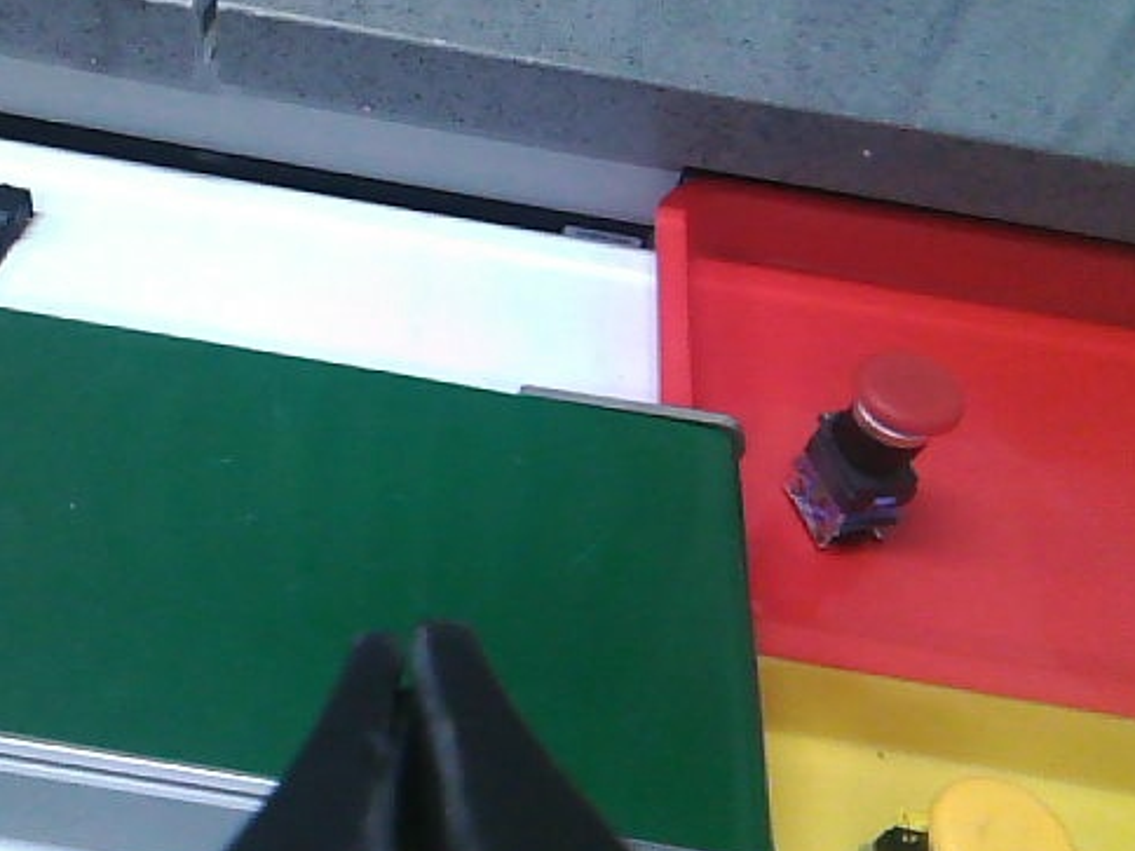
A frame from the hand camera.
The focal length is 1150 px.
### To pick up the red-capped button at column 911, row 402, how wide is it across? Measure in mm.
35 millimeters

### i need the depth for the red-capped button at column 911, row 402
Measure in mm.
389 millimeters

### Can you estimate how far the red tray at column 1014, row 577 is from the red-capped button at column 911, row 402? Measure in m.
0.099 meters

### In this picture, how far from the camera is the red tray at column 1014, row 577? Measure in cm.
43.5 centimeters

